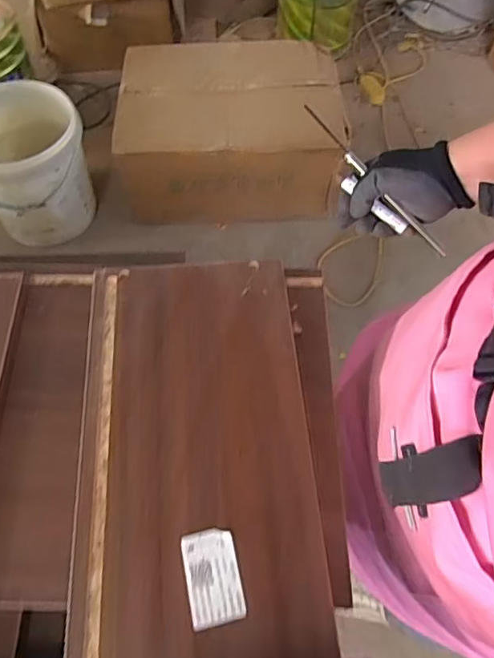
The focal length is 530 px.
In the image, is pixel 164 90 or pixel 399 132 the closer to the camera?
pixel 164 90

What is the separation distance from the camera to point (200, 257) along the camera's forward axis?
158.1 cm

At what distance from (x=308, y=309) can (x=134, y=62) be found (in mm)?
1110

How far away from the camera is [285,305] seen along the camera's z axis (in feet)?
1.793

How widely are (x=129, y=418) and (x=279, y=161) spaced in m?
0.989

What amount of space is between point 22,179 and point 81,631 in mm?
1075

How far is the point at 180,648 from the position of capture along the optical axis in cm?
42.7

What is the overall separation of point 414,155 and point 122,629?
460 mm

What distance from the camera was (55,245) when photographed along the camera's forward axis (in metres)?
1.469

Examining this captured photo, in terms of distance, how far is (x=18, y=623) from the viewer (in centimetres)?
45.1

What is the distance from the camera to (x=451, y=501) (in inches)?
13.91

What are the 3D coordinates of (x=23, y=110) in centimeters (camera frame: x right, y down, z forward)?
(-60.5, -59.6, 134.0)

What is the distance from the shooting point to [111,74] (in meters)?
1.761

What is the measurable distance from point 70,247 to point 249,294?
43.07 inches

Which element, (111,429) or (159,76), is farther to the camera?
(159,76)

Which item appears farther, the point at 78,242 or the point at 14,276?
the point at 78,242

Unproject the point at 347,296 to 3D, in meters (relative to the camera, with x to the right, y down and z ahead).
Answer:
(0.260, -0.095, 1.386)

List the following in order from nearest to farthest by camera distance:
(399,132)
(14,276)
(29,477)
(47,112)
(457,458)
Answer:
(457,458) → (29,477) → (14,276) → (47,112) → (399,132)

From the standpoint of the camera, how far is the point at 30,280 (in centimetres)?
56.6

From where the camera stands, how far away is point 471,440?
343 millimetres

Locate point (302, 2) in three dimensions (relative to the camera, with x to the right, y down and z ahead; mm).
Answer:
(182, -1070, 1576)

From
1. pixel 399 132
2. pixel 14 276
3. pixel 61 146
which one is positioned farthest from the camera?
pixel 399 132

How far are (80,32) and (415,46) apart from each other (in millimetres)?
1211
